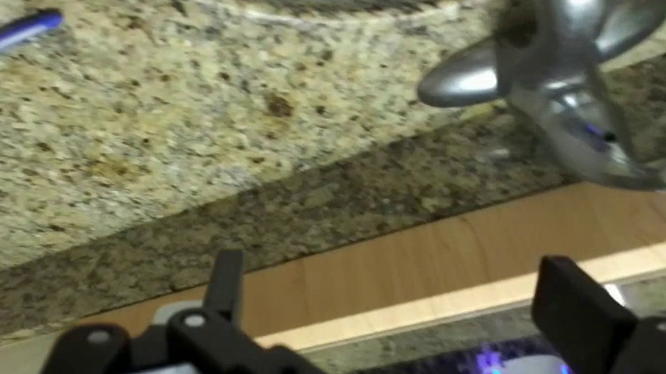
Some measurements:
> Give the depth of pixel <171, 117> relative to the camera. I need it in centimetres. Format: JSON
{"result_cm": 37.9}
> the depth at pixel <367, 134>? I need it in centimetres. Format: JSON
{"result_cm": 41.8}
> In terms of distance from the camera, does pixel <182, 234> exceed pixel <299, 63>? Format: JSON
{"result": true}
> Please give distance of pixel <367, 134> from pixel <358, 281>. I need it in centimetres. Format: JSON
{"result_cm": 11.4}
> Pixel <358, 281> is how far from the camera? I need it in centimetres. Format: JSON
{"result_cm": 38.1}
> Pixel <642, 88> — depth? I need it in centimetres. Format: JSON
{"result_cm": 38.1}
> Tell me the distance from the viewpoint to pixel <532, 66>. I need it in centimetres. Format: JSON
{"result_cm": 31.6}
